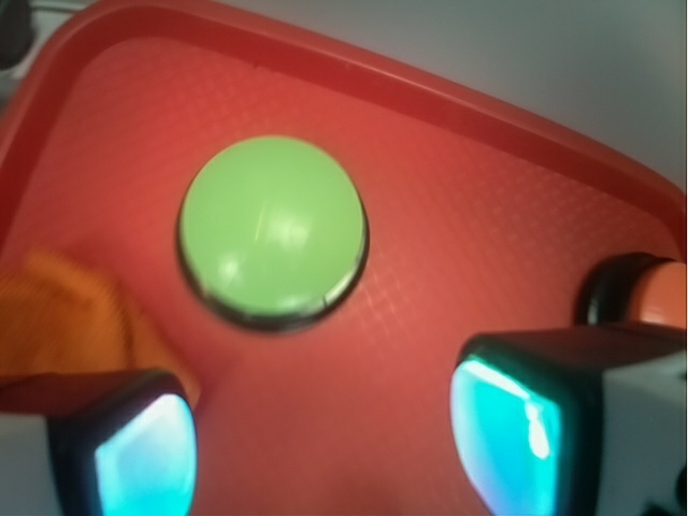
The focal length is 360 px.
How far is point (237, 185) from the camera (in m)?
0.138
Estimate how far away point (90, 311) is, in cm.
13.4
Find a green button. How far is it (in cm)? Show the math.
Position in the image: (273, 229)
Edges: (273, 137), (273, 330)
Apparent size = 330 − 137 = 193 px
Real size ≈ 7.9 cm
Distance from the camera = focal length × real size ÷ apparent size = 360 × 7.9 ÷ 193 = 14.7 cm
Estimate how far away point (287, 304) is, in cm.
13.4
